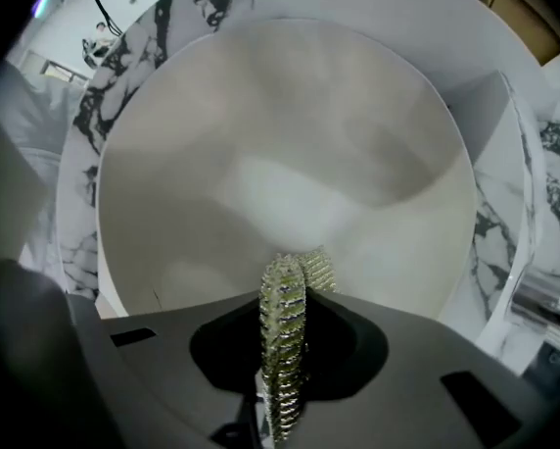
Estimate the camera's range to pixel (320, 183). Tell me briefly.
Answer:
Looks like 164mm.
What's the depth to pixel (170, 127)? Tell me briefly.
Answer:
138mm, roughly.
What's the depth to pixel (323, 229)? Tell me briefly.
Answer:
I'd say 176mm.
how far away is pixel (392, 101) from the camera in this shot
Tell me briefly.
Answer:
Maybe 108mm.
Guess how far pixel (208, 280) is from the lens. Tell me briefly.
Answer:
It's roughly 197mm from the lens.
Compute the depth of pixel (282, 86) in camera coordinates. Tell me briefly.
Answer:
Pixel (282, 86) sits about 129mm away.
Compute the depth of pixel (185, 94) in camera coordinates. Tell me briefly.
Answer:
Maybe 126mm.
